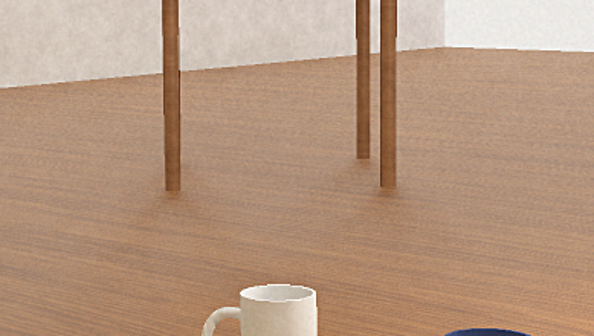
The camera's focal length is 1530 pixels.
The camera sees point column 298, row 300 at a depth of 1.4 m.
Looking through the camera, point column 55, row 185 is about 2.8 m away.
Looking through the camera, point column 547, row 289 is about 1.9 m away.
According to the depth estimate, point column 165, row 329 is 1.7 m from the camera.
